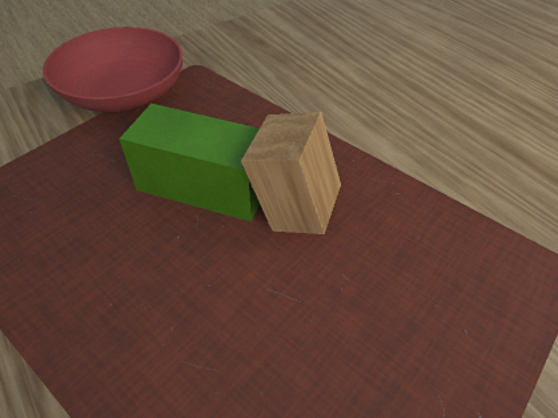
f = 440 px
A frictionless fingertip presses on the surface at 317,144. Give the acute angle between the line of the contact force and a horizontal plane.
19 degrees.

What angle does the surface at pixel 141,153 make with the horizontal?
90 degrees.

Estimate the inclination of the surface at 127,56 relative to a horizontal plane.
37 degrees.

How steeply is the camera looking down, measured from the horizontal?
50 degrees.

